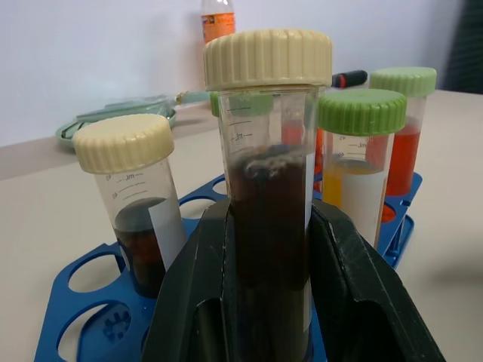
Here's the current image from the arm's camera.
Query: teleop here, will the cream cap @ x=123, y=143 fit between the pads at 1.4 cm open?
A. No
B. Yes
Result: A.
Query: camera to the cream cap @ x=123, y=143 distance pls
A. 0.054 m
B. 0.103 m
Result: B.
